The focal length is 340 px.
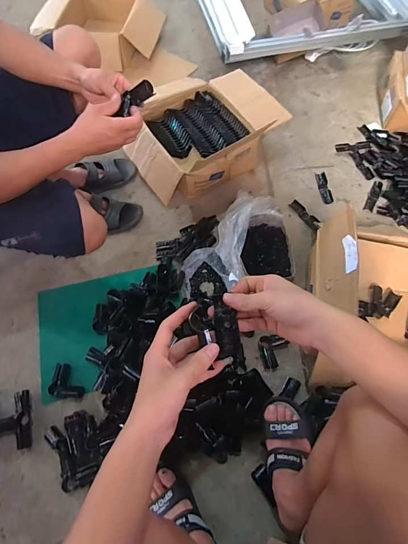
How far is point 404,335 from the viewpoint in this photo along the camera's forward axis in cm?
83.5

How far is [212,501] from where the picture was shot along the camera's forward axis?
29.85 inches

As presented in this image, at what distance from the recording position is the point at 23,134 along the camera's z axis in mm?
857

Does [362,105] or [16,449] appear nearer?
[16,449]

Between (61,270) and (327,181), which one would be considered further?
(327,181)

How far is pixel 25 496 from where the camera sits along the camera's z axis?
0.765 m

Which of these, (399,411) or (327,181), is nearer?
(399,411)

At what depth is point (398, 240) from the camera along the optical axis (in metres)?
0.914

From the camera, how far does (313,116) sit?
4.269 ft

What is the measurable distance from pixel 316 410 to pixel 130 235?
2.360 feet

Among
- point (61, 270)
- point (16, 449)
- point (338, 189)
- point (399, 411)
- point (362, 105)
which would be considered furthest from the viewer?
point (362, 105)

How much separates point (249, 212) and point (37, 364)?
0.695m

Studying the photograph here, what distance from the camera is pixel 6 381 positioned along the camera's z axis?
874 mm

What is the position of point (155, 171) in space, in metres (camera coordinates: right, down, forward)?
(-0.153, -0.320, 1.092)

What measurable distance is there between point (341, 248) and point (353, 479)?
511 mm

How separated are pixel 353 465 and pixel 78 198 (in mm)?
645

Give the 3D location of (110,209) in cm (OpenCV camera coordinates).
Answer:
(-28.5, -19.0, 104.2)

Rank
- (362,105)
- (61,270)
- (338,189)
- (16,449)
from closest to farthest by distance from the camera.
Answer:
(16,449)
(61,270)
(338,189)
(362,105)

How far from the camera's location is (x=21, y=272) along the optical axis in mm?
1021

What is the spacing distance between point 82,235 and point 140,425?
0.425m

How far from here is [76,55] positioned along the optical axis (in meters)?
0.863

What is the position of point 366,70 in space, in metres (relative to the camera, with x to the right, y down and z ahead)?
(0.669, -0.833, 1.410)

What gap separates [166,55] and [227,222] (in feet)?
2.998
